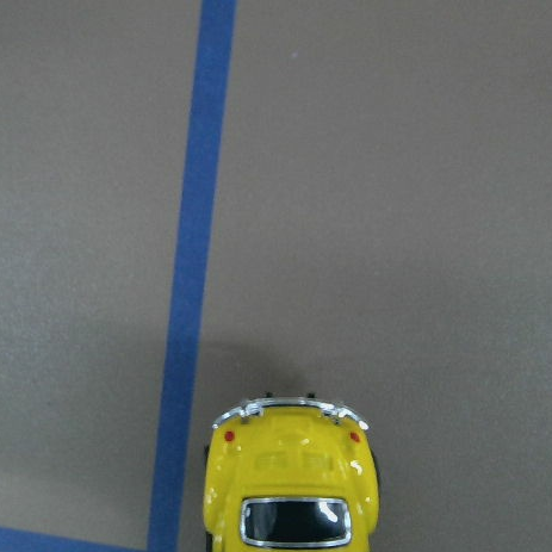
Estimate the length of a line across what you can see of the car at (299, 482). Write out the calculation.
True size: about 4.4 cm
Opposite edges: (204, 482), (378, 482)
Size in the image = 378 - 204 = 174 px
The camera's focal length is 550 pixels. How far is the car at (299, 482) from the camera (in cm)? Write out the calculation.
Distance = focal length * true size / size in the image = 550 * 4.4 / 174 = 13.9 cm
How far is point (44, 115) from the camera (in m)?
0.169
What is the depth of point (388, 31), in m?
0.158
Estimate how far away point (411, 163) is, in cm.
16.3
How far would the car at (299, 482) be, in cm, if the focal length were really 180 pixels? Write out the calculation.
Distance = focal length * true size / size in the image = 180 * 4.4 / 174 = 4.6 cm
